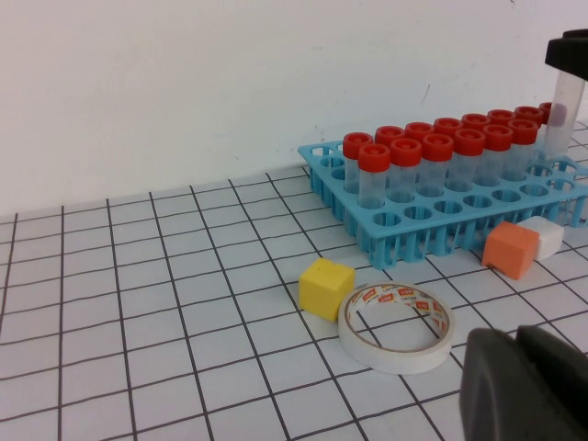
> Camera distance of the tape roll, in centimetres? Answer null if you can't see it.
46.9 centimeters
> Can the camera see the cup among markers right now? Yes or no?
no
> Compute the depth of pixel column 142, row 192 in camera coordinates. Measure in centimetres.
65.8 centimeters
